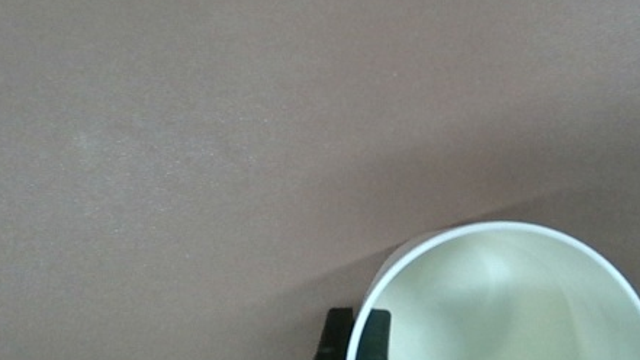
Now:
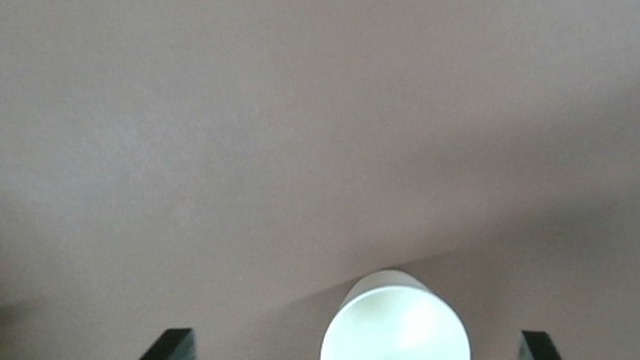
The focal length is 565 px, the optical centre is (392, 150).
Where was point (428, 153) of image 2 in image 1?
[503, 28]
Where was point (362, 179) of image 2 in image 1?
[390, 77]
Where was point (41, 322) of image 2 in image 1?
out of view
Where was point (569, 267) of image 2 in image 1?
out of view
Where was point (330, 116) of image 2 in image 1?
out of view
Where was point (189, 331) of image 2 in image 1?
on the gripper
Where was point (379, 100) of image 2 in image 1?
out of view
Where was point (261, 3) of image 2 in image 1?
out of view
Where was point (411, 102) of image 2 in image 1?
out of view
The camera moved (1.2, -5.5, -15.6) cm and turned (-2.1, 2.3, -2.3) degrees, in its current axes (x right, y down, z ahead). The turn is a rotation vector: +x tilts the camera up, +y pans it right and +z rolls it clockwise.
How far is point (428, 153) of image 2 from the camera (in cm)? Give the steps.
Same point in image 1: (503, 28)
Lens distortion: small
With the camera's turn undone = (503, 28) rotated by (2.1, -2.3, 2.3) degrees = (486, 11)
Disparity in y = 11 − 153 = -142 px
Pixels from centre = 11 − 150 = -139 px
Depth = (focal length × move down − pixels from centre × move ahead) ÷ disparity = (565 × (-5.5) − (-139) × (-15.6)) ÷ (-142) = (-3107.5 − 2168.4) ÷ (-142) = -5275.9 ÷ (-142) = 37.2 cm
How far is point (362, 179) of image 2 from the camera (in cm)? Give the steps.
Same point in image 1: (390, 77)
Lens distortion: small
With the camera's turn undone = (390, 77) rotated by (2.1, -2.3, 2.3) degrees = (371, 55)
Disparity in y = 55 − 179 = -124 px
Pixels from centre = 55 − 150 = -95 px
Depth = (focal length × move down − pixels from centre × move ahead) ÷ disparity = (565 × (-5.5) − (-95) × (-15.6)) ÷ (-124) = (-3107.5 − 1482) ÷ (-124) = -4589.5 ÷ (-124) = 37.0 cm
